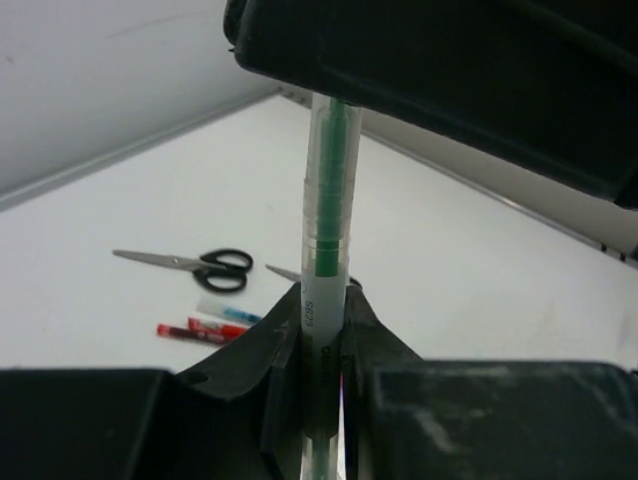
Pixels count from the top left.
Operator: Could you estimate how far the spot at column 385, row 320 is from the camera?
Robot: Around 49.9 centimeters.
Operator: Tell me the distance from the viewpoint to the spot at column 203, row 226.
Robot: Around 57.3 centimeters.
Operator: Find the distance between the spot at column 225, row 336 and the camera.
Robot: Around 45.1 centimeters.
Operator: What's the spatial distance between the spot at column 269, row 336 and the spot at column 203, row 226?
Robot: Around 49.5 centimeters.
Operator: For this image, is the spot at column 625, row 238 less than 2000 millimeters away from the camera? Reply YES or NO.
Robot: YES.
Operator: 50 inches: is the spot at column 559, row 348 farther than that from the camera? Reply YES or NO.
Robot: NO.
